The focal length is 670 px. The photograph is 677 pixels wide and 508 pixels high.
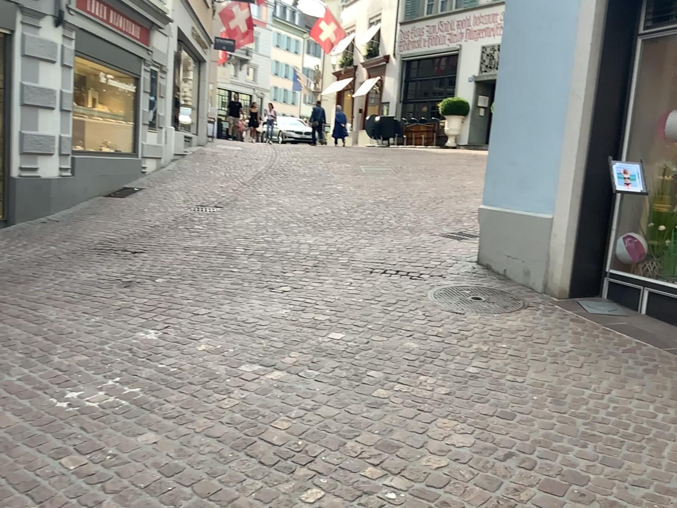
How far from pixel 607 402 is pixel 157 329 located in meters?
2.81

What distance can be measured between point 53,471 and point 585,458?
2.17m

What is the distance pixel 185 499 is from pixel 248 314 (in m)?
2.41

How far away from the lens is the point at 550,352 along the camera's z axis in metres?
4.18

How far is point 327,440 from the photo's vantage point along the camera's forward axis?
2914 millimetres

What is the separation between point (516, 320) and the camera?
483cm

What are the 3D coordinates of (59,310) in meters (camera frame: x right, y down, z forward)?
(-2.04, 0.42, 4.90)

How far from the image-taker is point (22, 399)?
3.39m

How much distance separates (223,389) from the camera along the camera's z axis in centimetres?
348

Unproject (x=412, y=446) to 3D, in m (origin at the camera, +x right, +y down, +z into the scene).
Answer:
(0.32, 0.82, 2.86)

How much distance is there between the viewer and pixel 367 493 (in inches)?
97.7

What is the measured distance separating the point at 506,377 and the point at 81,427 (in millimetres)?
2213

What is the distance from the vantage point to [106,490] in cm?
252

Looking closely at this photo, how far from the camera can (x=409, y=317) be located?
480cm

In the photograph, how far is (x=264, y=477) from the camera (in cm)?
260

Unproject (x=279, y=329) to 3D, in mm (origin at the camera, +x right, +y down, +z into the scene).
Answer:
(-391, 507, 4469)
